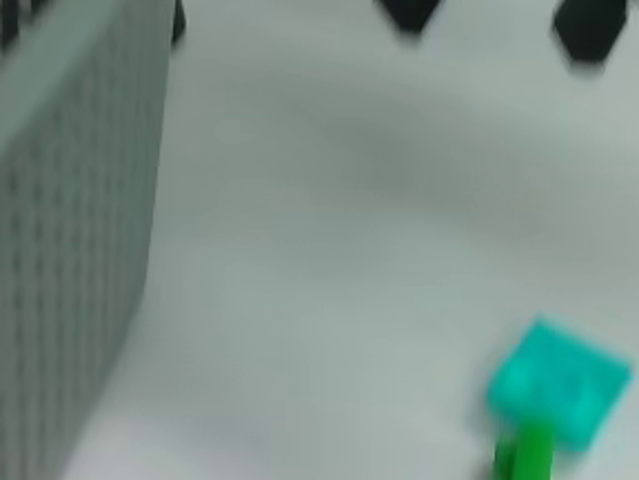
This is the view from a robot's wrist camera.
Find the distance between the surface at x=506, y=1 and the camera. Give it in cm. 55
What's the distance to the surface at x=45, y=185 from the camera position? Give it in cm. 26
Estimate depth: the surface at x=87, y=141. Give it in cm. 28
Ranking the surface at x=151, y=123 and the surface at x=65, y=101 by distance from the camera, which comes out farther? surface at x=151, y=123
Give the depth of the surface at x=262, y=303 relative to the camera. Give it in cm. 41
